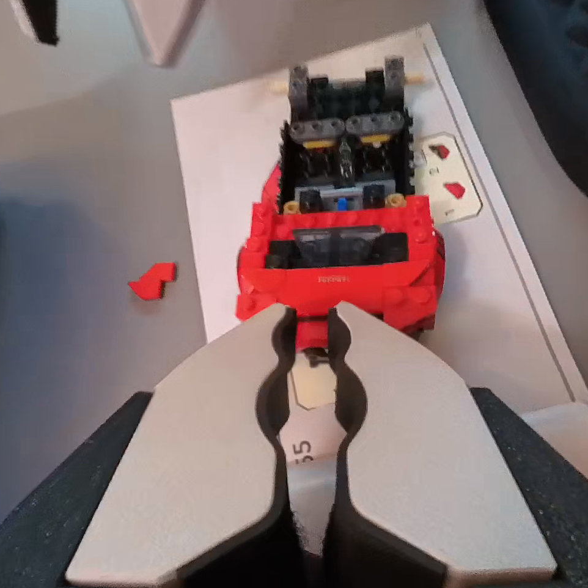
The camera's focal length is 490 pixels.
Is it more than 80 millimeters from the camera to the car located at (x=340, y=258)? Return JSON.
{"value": true}
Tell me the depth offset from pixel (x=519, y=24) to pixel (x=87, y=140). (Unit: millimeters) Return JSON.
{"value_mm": 45}
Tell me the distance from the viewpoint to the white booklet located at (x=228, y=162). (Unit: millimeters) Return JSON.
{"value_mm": 232}
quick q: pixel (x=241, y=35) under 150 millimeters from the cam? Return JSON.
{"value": false}
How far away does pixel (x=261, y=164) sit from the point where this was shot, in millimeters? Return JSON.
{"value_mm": 227}
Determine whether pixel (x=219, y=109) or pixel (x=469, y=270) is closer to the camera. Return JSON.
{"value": "pixel (x=469, y=270)"}
